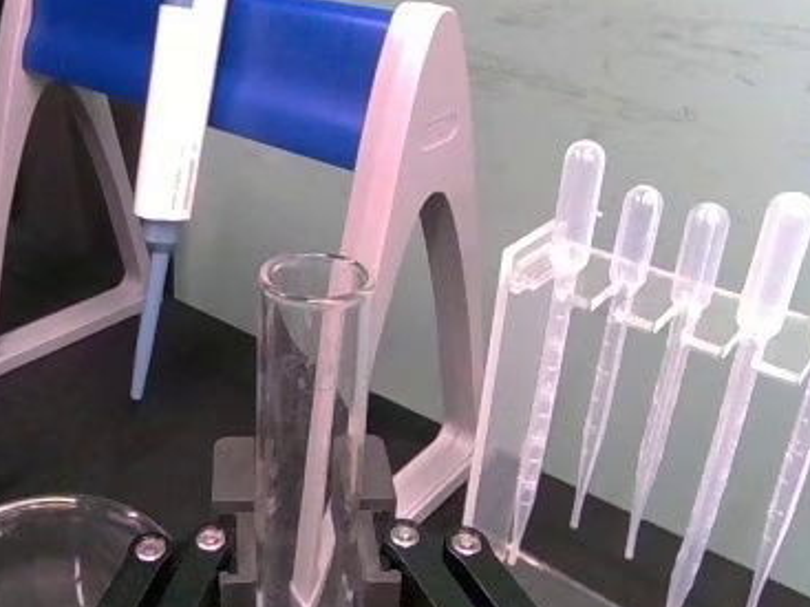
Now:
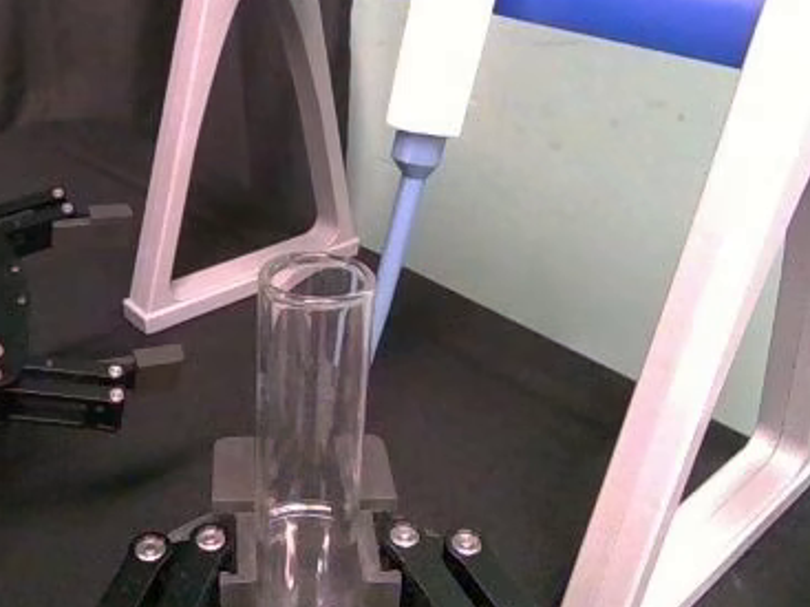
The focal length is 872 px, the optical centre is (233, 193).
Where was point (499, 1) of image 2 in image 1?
[211, 118]
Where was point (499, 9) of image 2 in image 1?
[212, 124]
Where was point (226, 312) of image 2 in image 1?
[43, 362]
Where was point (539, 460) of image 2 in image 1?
hidden
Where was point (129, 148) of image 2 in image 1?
out of view
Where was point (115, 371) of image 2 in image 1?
out of view
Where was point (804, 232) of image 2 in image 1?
[438, 277]
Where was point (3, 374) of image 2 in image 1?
out of view
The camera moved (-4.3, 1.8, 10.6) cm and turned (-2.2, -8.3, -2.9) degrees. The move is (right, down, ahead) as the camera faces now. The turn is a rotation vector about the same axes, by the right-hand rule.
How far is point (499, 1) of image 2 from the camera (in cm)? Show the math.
Same point in image 1: (211, 118)
Lens distortion: small
Without the rotation = (211, 118) rotated by (2.2, 8.3, 2.9) degrees = (343, 86)
Parallax in x = 343 − 499 = -156 px
Pixels from centre = 343 − 233 = 110 px
Depth = (focal length × move right − pixels from centre × move ahead) ÷ parallax = (872 × (-4.3) − 110 × 10.6) ÷ (-156) = (-3749.6 − 1166) ÷ (-156) = -4915.6 ÷ (-156) = 31.5 cm
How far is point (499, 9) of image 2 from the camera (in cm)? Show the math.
Same point in image 1: (212, 124)
Lens distortion: small
Without the rotation = (212, 124) rotated by (2.2, 8.3, 2.9) degrees = (343, 92)
Parallax in x = 343 − 499 = -156 px
Pixels from centre = 343 − 233 = 110 px
Depth = (focal length × move right − pixels from centre × move ahead) ÷ parallax = (872 × (-4.3) − 110 × 10.6) ÷ (-156) = (-3749.6 − 1166) ÷ (-156) = -4915.6 ÷ (-156) = 31.5 cm
